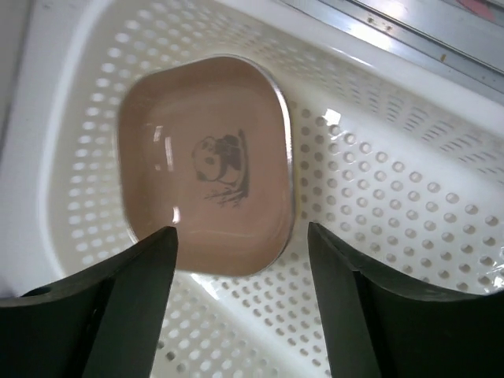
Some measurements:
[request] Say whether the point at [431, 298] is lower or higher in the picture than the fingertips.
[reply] lower
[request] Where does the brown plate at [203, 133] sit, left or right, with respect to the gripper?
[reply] left
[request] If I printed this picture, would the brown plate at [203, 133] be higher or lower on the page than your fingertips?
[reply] higher
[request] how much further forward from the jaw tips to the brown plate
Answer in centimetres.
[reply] 10.4
